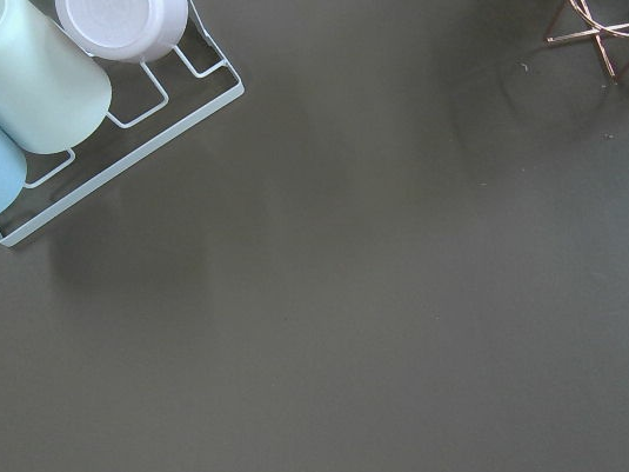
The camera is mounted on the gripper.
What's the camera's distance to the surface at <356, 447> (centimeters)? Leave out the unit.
37.4
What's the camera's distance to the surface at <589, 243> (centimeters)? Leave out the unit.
39.7
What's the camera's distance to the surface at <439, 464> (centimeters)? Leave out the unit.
36.7
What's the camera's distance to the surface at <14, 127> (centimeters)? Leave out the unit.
33.1
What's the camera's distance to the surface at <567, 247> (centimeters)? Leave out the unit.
39.7
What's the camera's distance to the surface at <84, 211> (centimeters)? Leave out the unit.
43.3
